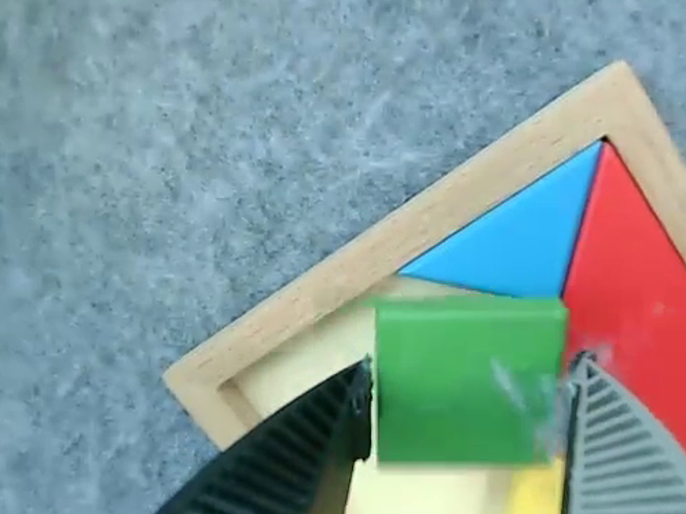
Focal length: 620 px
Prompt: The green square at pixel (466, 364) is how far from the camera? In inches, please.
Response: 4.8

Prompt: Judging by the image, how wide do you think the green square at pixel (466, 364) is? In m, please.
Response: 0.036

